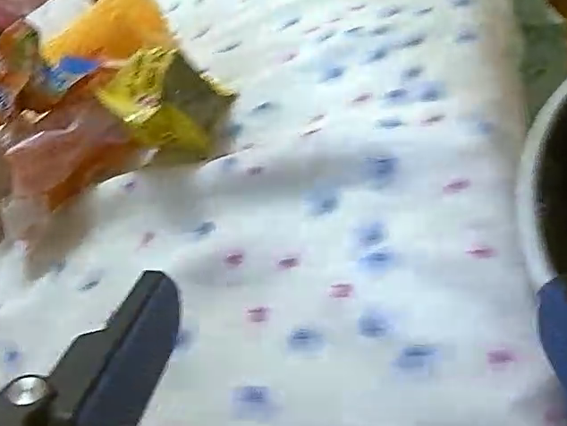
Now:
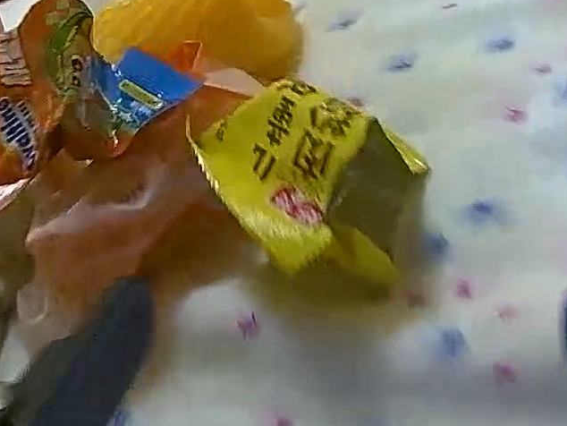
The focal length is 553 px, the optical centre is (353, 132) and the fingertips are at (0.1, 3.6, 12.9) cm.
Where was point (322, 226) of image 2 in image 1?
[154, 106]
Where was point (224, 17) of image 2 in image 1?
[118, 33]
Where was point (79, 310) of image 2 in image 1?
[35, 194]
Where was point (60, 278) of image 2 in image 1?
[25, 174]
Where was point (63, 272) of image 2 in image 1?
[26, 170]
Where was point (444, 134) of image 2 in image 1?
[248, 77]
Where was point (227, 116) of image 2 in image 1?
[115, 75]
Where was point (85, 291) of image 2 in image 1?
[40, 182]
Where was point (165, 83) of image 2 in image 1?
[83, 68]
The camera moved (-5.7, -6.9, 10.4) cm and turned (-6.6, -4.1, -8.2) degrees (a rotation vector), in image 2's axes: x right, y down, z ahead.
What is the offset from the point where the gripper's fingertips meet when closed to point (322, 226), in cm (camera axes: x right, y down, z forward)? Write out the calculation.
Same point in image 1: (154, 106)
Lens distortion: small
With the camera's turn undone = (154, 106) rotated by (6.6, 4.1, 8.2) degrees = (205, 18)
Parallax in y = 18 - 226 = -208 px
Pixels from centre = 18 - 132 = -114 px
Depth = (focal length × move down - pixels from centre × move ahead) / parallax = (553 × (-6.9) - (-114) × 10.4) / (-208) = (-3815.7 - (-1185.6)) / (-208) = -2630.1 / (-208) = 12.6 cm
Right of the camera = (x - centre x) × depth / focal length = (322 - 353) × 12.6 / 553 = -0.7 cm
Down from the camera = (y - centre y) × depth / focal length = (226 - 132) × 12.6 / 553 = 2.1 cm
From the fingertips = (right, down, depth) - fingertips = (-0.7, 2.1, 12.6) - (0.1, 3.6, 12.9) = (-0.8, -1.5, -0.3) cm
Between the fingers? maybe
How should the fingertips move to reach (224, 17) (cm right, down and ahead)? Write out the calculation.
Same point in image 1: (118, 33)
Lens distortion: too large to triangulate
Depth ≈ 19.1 cm
Right of the camera ≈ -4.6 cm
Down from the camera ≈ -4.1 cm
From the fingertips = (right, down, depth) - fingertips = (-4.6, -4.1, 19.1) - (0.1, 3.6, 12.9) = (-4.7, -7.7, 6.2) cm
Between the fingers? no
